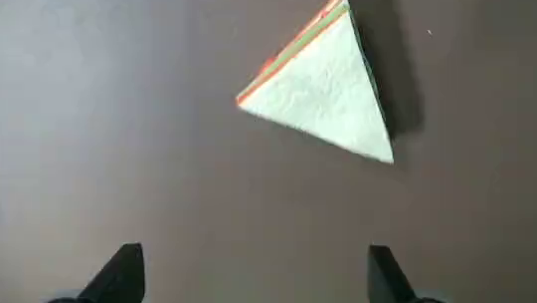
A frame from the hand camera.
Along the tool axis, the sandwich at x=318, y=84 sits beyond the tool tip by 16.1cm.
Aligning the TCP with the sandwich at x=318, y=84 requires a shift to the right.
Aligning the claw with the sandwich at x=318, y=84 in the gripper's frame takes 3.9cm to the right and 6.1cm up.
